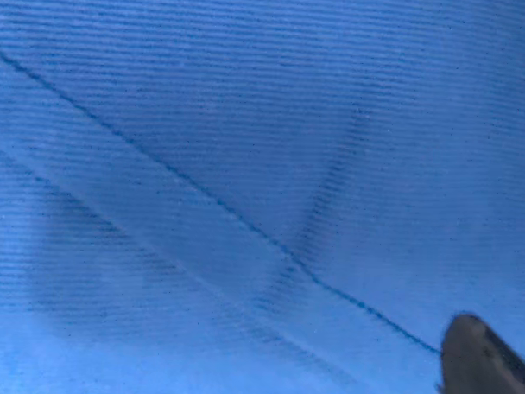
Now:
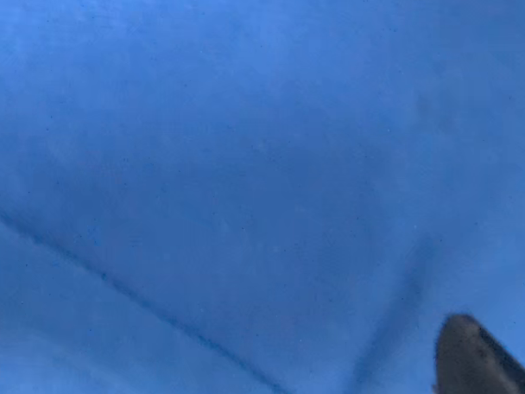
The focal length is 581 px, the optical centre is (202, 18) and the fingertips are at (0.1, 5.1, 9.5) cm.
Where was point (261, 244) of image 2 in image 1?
[216, 79]
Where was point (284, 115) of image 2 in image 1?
out of view
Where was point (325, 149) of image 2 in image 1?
out of view
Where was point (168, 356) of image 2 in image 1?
[141, 184]
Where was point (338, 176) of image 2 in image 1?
[281, 17]
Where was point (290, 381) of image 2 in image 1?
[255, 214]
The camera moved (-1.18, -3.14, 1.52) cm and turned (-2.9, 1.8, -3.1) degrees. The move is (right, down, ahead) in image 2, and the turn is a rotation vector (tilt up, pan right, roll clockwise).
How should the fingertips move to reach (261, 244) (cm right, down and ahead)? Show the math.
In image 1: (216, 79)
Lens distortion: small
With the camera's turn undone = (216, 79) rotated by (2.9, -1.8, 3.1) degrees = (195, 50)
Disparity in y = 50 - 244 = -194 px
Pixels from centre = 50 - 18 = 32 px
Depth = (focal length * move down - pixels from centre * move ahead) / disparity = (581 * (-3.14) - 32 * 1.52) / (-194) = (-1824.34 - 48.64) / (-194) = -1872.98 / (-194) = 9.7 cm
Right of the camera ~ 1.0 cm
Down from the camera ~ 3.5 cm
Offset = (right, down, depth) - fingertips = (1.0, 3.5, 9.7) - (0.1, 5.1, 9.5) = (0.9, -1.6, 0.2) cm
Between the fingers? maybe
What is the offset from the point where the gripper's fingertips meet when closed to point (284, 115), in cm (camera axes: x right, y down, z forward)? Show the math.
In image 1: out of view, so can't triangulate
Depth by eye ~ 9.6 cm
Right of the camera = (x - centre x) * depth / focal length = (284 - 202) * 9.6 / 581 = 1.4 cm
Down from the camera = (y - centre y) * depth / focal length = (115 - 18) * 9.6 / 581 = 1.6 cm
Offset = (right, down, depth) - fingertips = (1.4, 1.6, 9.6) - (0.1, 5.1, 9.5) = (1.3, -3.5, 0.1) cm
Between the fingers? no
